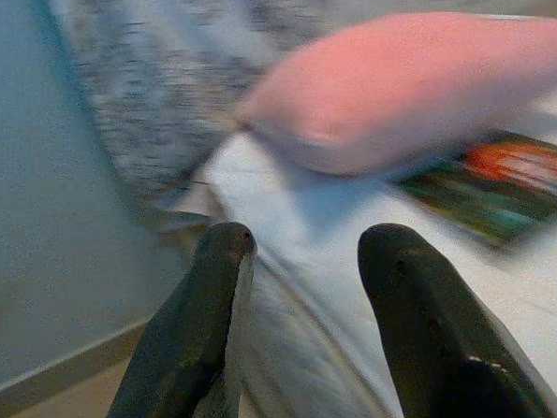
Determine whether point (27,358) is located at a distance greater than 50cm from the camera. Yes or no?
yes
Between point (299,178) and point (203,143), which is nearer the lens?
point (299,178)
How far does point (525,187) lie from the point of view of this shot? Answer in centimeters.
36.4
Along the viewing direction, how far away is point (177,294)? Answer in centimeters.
7.0
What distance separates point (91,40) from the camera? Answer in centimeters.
52.3
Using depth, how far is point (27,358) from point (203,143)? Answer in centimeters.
68.3
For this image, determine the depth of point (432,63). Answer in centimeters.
38.0
